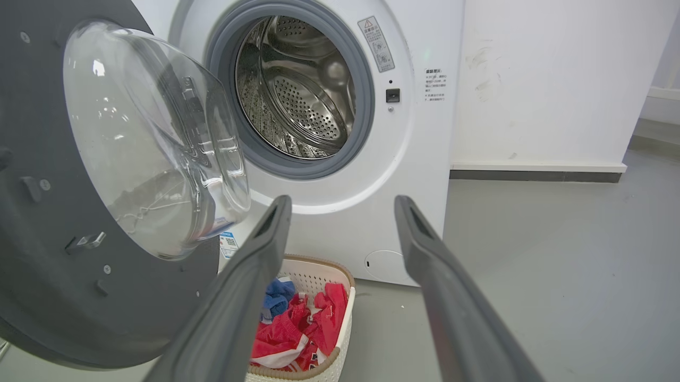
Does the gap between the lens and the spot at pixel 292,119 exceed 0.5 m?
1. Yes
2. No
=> 1.
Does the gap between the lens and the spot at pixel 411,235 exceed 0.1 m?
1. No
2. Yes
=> 1.
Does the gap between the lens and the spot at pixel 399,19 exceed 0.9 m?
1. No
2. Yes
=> 1.
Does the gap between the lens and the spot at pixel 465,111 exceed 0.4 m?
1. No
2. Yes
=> 2.
